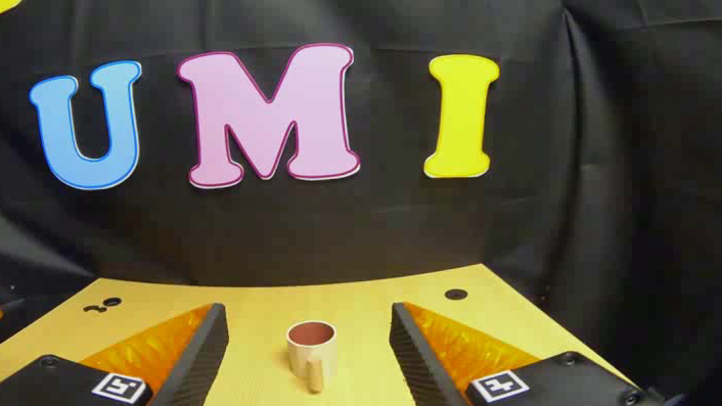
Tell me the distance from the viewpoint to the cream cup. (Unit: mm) 428 millimetres.
